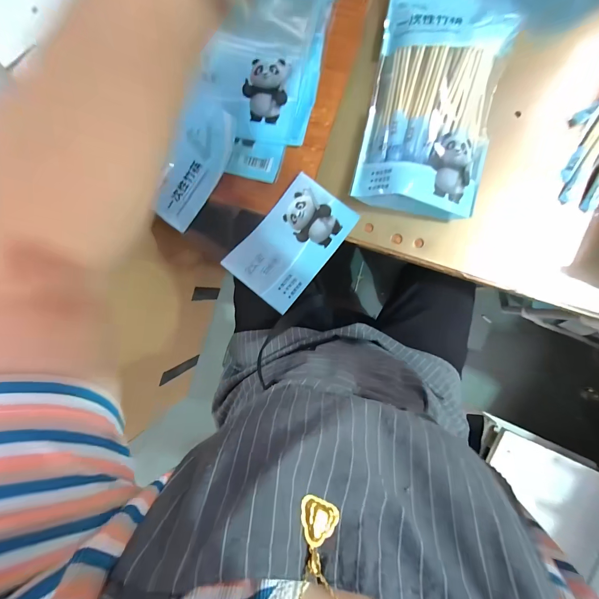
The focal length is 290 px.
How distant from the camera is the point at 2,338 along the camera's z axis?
0.543 feet

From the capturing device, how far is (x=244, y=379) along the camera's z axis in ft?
1.511

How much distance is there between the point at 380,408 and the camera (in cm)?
23.4

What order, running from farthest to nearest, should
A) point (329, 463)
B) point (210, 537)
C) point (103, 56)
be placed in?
point (329, 463)
point (210, 537)
point (103, 56)

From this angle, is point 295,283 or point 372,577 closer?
point 372,577

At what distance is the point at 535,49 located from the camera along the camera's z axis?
43.5 centimetres

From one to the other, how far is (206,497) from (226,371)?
32.5 centimetres

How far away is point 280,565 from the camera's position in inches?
5.69

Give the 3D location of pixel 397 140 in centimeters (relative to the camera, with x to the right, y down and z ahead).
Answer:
(13.8, -22.3, 40.7)

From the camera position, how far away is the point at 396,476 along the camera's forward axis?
0.197 m

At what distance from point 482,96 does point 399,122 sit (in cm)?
13.0

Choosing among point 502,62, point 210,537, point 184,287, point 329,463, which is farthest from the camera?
point 184,287

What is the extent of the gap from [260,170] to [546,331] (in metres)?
0.898

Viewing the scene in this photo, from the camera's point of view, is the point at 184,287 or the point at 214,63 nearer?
the point at 214,63

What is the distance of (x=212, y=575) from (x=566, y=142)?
0.648m

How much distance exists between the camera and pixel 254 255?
0.473 meters

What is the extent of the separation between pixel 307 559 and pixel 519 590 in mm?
108

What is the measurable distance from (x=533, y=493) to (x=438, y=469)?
0.786m

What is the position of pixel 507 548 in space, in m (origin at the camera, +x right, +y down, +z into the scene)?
(0.115, 0.137, 0.160)

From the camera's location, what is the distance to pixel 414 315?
53.0 centimetres

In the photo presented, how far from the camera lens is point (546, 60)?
1.410 feet

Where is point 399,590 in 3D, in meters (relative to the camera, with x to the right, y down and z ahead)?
(0.051, 0.150, 0.149)
